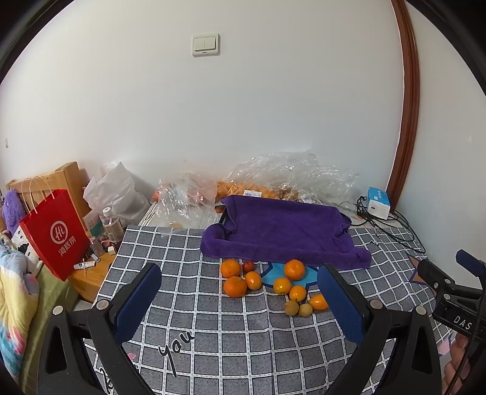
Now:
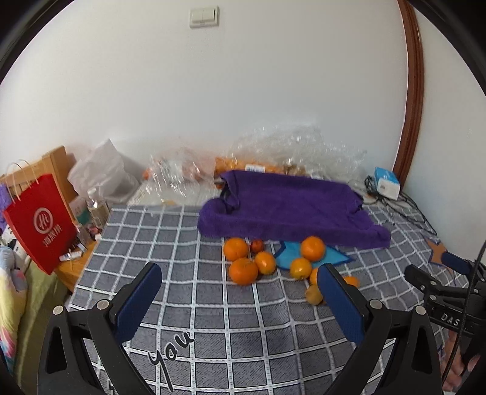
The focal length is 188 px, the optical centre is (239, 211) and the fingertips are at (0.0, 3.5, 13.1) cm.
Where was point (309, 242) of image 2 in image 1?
[291, 264]
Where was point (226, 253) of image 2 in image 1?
[222, 272]
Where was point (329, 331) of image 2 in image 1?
[301, 337]
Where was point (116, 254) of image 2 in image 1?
[131, 269]
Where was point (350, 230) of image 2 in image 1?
[332, 253]
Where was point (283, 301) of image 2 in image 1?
[265, 312]
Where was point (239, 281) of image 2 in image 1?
[232, 294]
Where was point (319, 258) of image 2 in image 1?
[299, 278]
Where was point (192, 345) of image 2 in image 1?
[193, 342]
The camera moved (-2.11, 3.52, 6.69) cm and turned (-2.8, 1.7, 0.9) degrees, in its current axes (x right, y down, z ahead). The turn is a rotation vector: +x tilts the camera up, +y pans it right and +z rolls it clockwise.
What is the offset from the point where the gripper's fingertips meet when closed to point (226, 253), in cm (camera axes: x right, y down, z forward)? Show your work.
Same point in image 1: (222, 272)
Lens distortion: small
With the camera's turn undone = (222, 272) rotated by (2.8, -1.7, -0.9) degrees = (218, 262)
Shift in y = 262 − 253 = 9 px, too small to triangulate
Depth by eye ≈ 28.3 cm
Right of the camera ≈ -2.1 cm
Down from the camera ≈ 6.6 cm
From the fingertips = (right, down, depth) − fingertips = (-2.1, 6.6, 28.3) − (0.0, 3.5, 13.1) = (-2.1, 3.1, 15.2) cm
Would closing now pinch that exact spot? no
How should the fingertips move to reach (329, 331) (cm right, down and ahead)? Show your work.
Same point in image 1: (301, 337)
Lens distortion: too large to triangulate
Depth by eye ≈ 18.8 cm
Right of the camera ≈ 11.8 cm
Down from the camera ≈ 15.8 cm
From the fingertips = (right, down, depth) − fingertips = (11.8, 15.8, 18.8) − (0.0, 3.5, 13.1) = (11.8, 12.3, 5.7) cm
Would closing now pinch that exact spot? no
